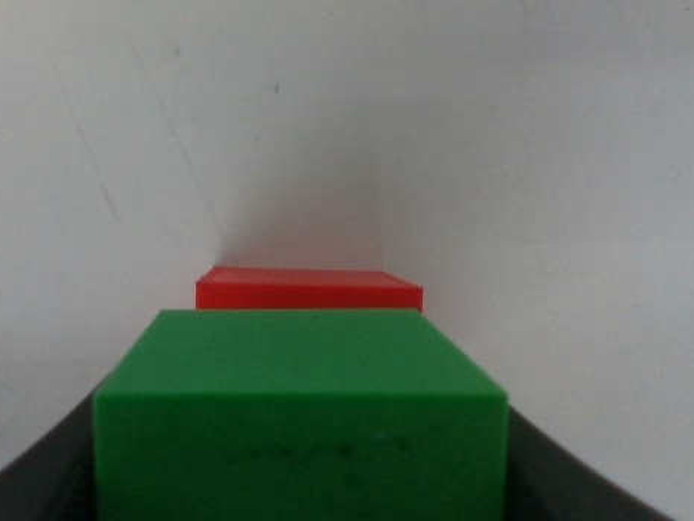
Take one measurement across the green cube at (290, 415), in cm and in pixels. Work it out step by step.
Actual span ≈ 5.8 cm
Opposite edges: (94, 415), (507, 415)
Span in pixels = 507 − 94 = 413 px
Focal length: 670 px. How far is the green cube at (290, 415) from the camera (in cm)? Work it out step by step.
Depth = focal length × actual span / span in pixels = 670 × 5.8 / 413 = 9.4 cm
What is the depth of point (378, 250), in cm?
19.6
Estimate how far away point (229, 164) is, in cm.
19.4
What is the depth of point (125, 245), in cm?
19.6
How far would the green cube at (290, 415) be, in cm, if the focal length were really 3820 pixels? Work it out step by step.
Depth = focal length × actual span / span in pixels = 3820 × 5.8 / 413 = 53.6 cm
